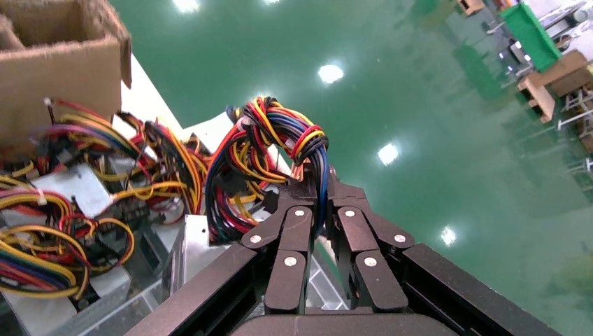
**From where this photo was taken, how far away is pixel (x=343, y=222) in millimetres?**
110

**From the camera, how far is pixel (x=28, y=240) in millimetres?**
269

**Tell me the distance from the viewpoint to pixel (x=193, y=197). (Unit: millimetres)**
332

**depth from camera for pixel (x=143, y=233)
(Unit: millimetres)**
341

